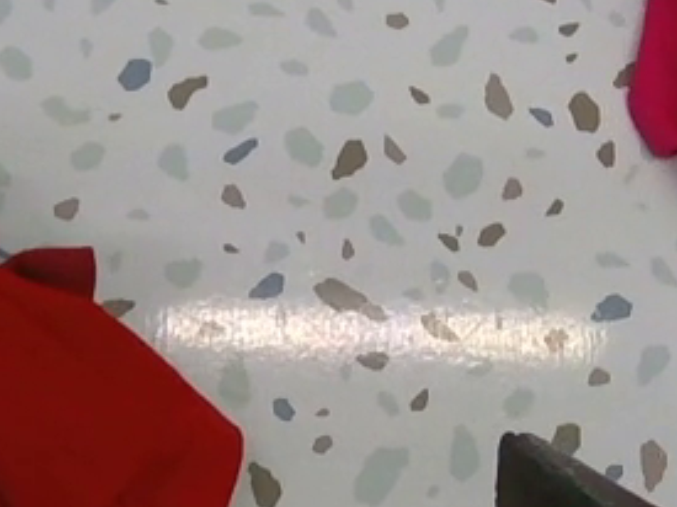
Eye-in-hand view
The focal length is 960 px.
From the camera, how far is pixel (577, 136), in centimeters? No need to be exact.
43
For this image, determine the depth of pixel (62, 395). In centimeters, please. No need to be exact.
27
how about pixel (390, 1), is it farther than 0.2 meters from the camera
yes
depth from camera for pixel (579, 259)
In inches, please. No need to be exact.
17
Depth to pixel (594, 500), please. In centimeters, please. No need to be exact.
11
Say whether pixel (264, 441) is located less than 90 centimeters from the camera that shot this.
yes
